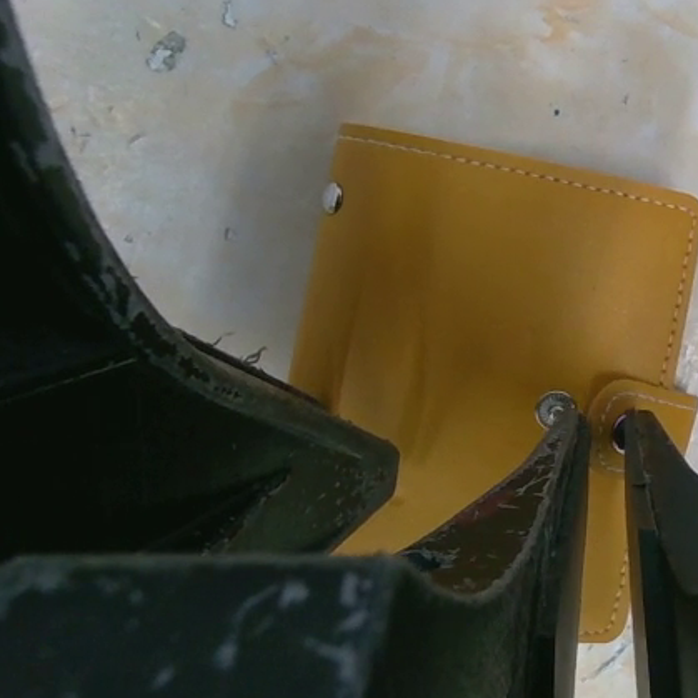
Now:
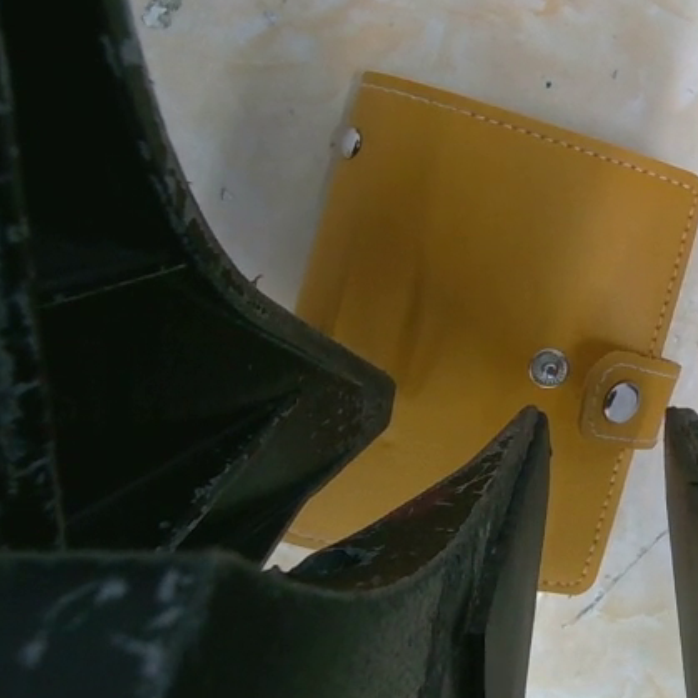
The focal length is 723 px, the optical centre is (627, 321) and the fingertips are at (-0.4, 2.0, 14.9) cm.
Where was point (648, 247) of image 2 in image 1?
[658, 278]
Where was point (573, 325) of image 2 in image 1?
[578, 364]
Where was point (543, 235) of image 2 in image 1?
[544, 271]
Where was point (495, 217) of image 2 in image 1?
[493, 254]
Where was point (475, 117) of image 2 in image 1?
[456, 160]
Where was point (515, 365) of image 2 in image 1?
[521, 411]
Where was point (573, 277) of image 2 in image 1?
[575, 314]
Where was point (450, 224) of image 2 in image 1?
[447, 264]
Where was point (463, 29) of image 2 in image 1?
[468, 59]
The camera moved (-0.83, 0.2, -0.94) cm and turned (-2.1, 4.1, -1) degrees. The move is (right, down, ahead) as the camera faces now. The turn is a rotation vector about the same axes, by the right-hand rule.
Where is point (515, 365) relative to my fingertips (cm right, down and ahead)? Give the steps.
Same point in image 1: (521, 411)
Lens distortion: small
Corrected for the turn = (521, 411) rotated by (2.1, -4.1, 1) degrees = (467, 383)
Disparity in x = 467 - 515 = -48 px
Pixels from centre = 467 - 627 = -160 px
Depth = (focal length · move right - pixels from centre · move ahead) / disparity = (723 · (-0.83) - (-160) · (-0.94)) / (-48) = (-600.09 - 150.4) / (-48) = -750.49 / (-48) = 15.6 cm
Right of the camera = (x - centre x) · depth / focal length = (515 - 627) · 15.6 / 723 = -2.4 cm
Down from the camera = (y - centre y) · depth / focal length = (365 - 321) · 15.6 / 723 = 0.9 cm
Offset = (right, down, depth) - fingertips = (-2.4, 0.9, 15.6) - (-0.4, 2.0, 14.9) = (-2.0, -1.1, 0.7) cm
Would closing now pinch that exact spot? maybe
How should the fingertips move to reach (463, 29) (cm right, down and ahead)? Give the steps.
Same point in image 1: (468, 59)
Lens distortion: small
Corrected for the turn = (468, 59) rotated by (2.1, -4.1, 1) degrees = (415, 20)
Disparity in x = 415 - 463 = -48 px
Pixels from centre = 415 - 627 = -212 px
Depth = (focal length · move right - pixels from centre · move ahead) / disparity = (723 · (-0.83) - (-212) · (-0.94)) / (-48) = (-600.09 - 199.28) / (-48) = -799.37 / (-48) = 16.7 cm
Right of the camera = (x - centre x) · depth / focal length = (463 - 627) · 16.7 / 723 = -3.8 cm
Down from the camera = (y - centre y) · depth / focal length = (29 - 321) · 16.7 / 723 = -6.7 cm
Offset = (right, down, depth) - fingertips = (-3.8, -6.7, 16.7) - (-0.4, 2.0, 14.9) = (-3.4, -8.7, 1.8) cm
Would closing now pinch that exact spot? no
